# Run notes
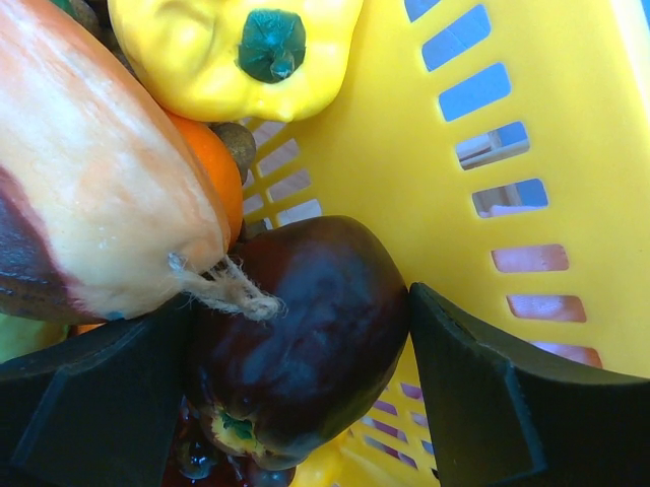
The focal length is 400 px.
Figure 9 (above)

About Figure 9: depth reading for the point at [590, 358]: 11 cm
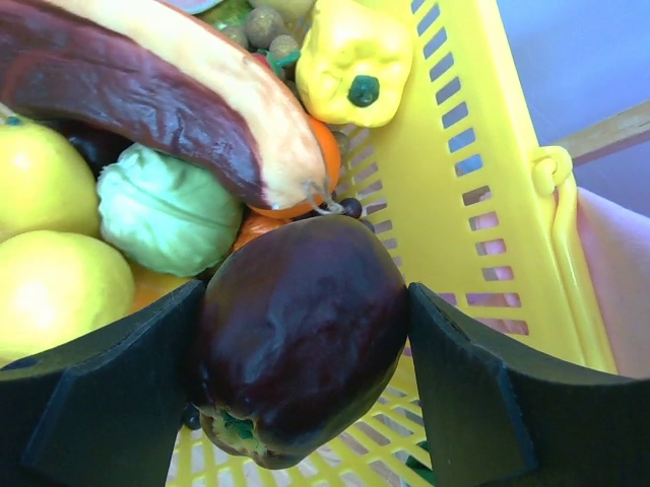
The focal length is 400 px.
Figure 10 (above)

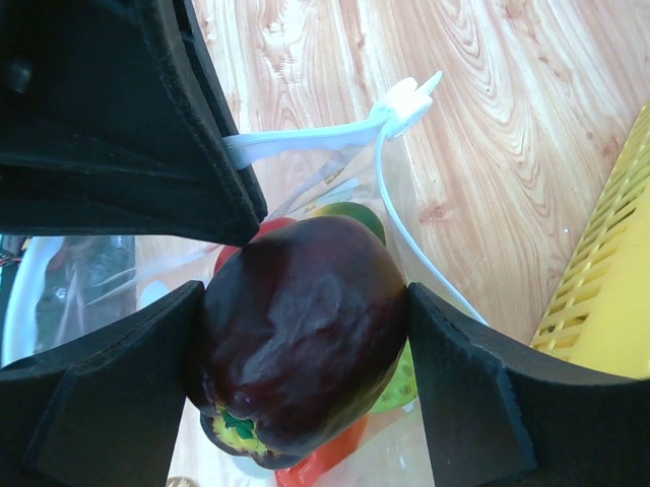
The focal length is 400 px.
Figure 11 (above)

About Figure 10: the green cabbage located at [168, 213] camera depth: 25 cm
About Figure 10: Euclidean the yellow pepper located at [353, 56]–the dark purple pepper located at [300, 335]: 19 cm
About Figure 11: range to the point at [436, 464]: 11 cm
